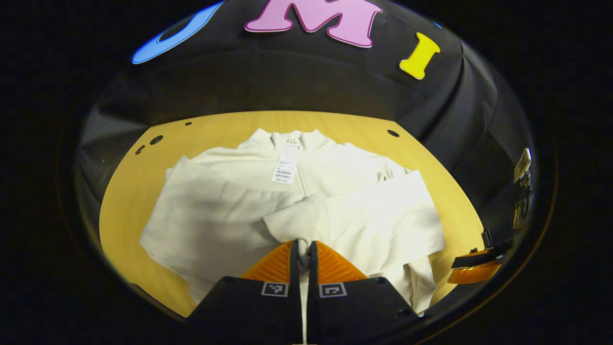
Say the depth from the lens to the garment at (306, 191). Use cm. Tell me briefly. 24.5cm, roughly.
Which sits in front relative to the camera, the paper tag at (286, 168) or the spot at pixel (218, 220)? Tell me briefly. The spot at pixel (218, 220) is the nearer one.
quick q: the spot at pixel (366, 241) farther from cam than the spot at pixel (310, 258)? Yes.
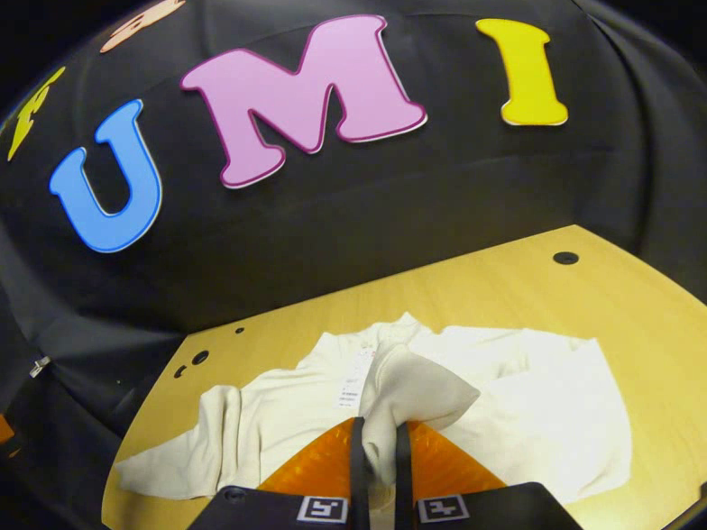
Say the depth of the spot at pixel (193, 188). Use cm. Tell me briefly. 45.2cm, roughly.
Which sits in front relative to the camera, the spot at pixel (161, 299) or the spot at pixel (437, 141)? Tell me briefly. The spot at pixel (437, 141) is the nearer one.
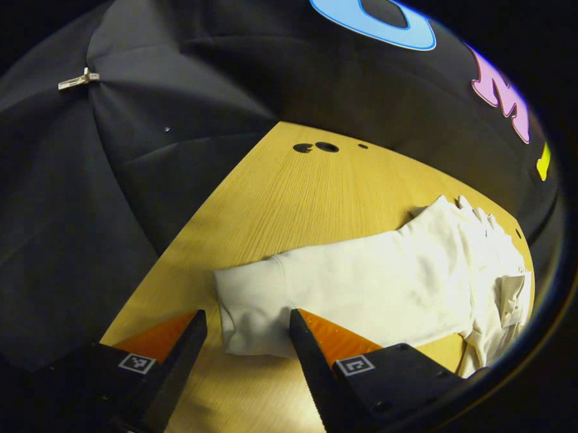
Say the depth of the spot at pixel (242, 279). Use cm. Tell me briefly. 16.6cm, roughly.
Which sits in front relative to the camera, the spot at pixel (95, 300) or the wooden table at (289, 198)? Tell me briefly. The wooden table at (289, 198) is the nearer one.
